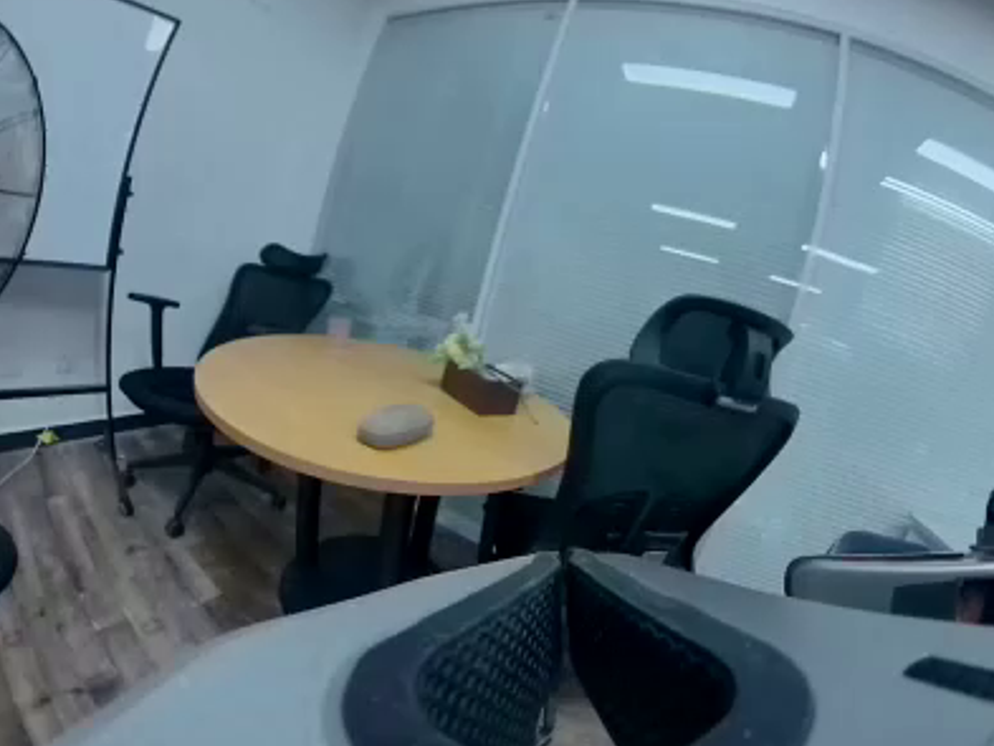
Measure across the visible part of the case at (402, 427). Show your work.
Actual span ≈ 13.4 cm
Edge pixels: (357, 427), (431, 427)
Span in pixels = 431 − 357 = 74 px
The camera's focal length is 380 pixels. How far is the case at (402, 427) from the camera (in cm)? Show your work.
Depth = focal length × actual span ÷ span in pixels = 380 × 13.4 ÷ 74 = 68.8 cm
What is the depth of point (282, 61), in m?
1.30
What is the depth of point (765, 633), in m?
0.06
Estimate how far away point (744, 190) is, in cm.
111.9
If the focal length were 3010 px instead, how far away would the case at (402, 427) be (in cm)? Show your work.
Depth = focal length × actual span ÷ span in pixels = 3010 × 13.4 ÷ 74 = 545.1 cm
